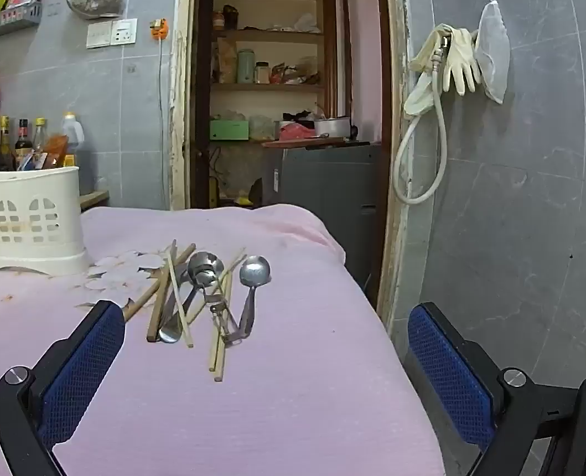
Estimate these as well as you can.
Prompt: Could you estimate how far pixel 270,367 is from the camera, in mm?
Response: Around 230 mm

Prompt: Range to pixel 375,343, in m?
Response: Around 0.261 m

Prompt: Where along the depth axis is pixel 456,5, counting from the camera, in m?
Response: Around 0.755 m

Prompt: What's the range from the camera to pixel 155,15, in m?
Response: Around 0.794 m

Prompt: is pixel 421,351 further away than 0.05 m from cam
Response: Yes

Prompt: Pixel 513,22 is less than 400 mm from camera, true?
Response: No

